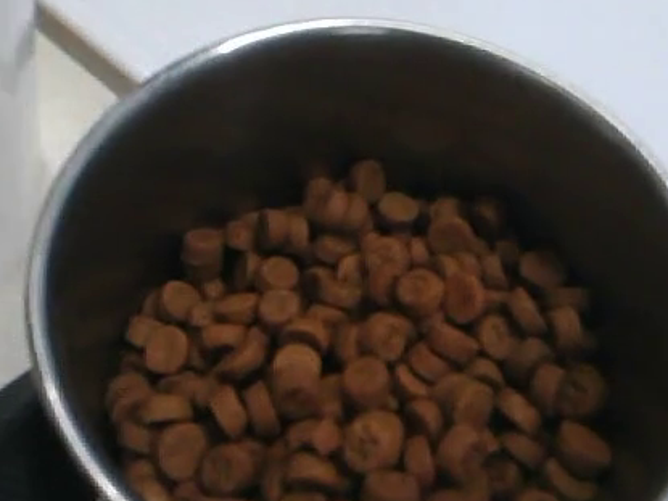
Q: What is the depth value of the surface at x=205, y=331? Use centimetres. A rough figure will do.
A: 12 cm
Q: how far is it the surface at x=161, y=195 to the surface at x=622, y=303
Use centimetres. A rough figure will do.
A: 7 cm
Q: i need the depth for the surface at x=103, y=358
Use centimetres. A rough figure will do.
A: 12 cm
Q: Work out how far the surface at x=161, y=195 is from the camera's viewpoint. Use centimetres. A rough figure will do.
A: 12 cm
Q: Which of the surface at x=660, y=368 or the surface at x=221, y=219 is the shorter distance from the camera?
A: the surface at x=660, y=368
